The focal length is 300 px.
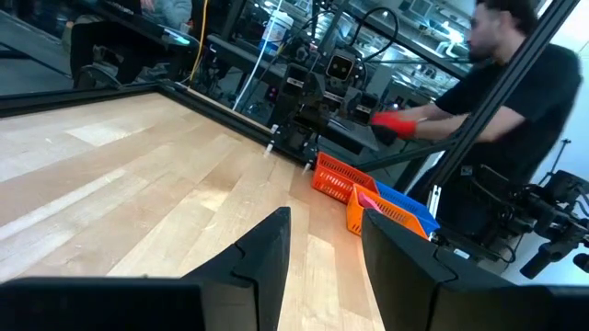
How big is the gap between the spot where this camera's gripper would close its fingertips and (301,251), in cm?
33.8

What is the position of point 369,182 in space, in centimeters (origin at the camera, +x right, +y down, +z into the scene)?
(17.8, 3.5, 73.6)

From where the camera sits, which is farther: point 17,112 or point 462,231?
point 462,231

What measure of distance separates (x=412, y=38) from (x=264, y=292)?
4137 mm

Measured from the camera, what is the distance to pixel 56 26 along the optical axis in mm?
3183

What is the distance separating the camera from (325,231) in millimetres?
521

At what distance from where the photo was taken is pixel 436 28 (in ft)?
11.655

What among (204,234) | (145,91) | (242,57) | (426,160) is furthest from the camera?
(242,57)

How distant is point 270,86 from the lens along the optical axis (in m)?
1.182

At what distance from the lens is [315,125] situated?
731 millimetres

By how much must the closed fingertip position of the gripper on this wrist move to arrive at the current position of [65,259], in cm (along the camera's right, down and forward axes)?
(-20.8, 5.9, 14.3)

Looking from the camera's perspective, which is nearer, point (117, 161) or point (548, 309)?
point (548, 309)

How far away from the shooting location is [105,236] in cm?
29.2

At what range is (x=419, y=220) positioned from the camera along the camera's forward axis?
65.4cm

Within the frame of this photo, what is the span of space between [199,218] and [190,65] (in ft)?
7.001

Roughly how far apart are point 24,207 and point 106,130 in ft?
0.714

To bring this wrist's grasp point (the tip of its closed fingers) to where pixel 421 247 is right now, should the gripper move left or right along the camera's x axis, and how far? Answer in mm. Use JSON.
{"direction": "right", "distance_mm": 20}

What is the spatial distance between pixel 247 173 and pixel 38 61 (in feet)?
10.491

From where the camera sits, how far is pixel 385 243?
82mm

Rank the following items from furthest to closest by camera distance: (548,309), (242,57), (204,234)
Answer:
(242,57)
(204,234)
(548,309)

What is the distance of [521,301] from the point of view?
0.039 meters

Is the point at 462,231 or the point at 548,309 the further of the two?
the point at 462,231

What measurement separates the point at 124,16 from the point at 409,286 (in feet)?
7.498

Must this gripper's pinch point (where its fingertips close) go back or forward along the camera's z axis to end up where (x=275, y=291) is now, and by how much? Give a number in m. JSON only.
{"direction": "back", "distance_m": 0.032}

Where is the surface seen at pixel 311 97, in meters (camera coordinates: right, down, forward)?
(0.028, -0.140, 0.584)

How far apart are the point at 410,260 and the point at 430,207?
2.442 ft

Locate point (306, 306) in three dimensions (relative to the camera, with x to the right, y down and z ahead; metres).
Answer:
(0.011, 0.159, 0.342)
